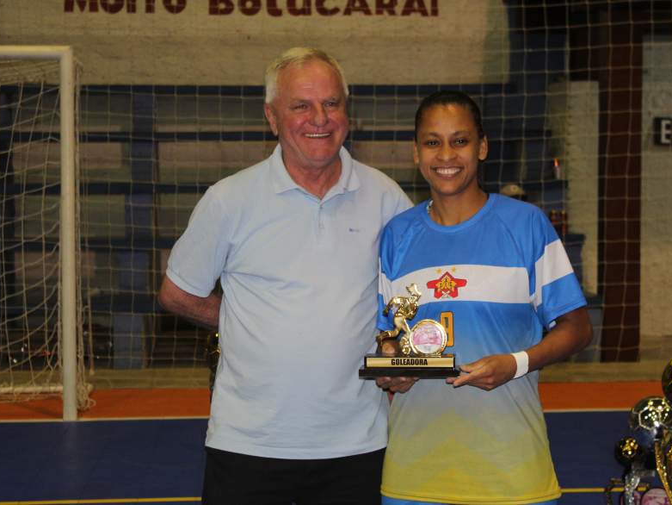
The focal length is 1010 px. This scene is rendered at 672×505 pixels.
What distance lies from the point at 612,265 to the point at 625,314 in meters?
0.44

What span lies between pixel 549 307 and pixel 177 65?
309 inches

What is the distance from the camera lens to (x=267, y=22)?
9.57 meters

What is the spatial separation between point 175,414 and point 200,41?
4393 millimetres

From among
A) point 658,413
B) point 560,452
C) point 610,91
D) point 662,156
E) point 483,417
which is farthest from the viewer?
point 662,156

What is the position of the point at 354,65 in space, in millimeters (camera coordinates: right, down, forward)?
(183, -1812, 9741)

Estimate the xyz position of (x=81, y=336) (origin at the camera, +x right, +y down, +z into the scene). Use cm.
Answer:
(-170, 56, 674)

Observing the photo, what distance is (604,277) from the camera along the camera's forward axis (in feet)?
28.3

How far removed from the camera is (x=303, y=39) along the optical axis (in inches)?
374

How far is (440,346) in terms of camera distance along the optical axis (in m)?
2.19

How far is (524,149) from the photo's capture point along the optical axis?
908 cm

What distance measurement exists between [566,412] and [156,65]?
532 cm

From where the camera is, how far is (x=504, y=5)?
9577 mm

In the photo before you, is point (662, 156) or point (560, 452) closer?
point (560, 452)

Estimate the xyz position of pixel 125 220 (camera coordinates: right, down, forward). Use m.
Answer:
(-1.90, -0.29, 9.10)

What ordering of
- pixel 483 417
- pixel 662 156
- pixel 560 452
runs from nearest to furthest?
1. pixel 483 417
2. pixel 560 452
3. pixel 662 156

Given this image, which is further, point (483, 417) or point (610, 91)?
point (610, 91)

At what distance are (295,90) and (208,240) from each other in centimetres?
43

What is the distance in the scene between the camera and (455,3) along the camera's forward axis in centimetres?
969

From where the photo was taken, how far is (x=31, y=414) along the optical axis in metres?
6.42

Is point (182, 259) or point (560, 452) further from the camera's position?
point (560, 452)

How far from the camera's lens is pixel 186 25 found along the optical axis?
9.54 m

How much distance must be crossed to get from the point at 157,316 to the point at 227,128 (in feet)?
6.19
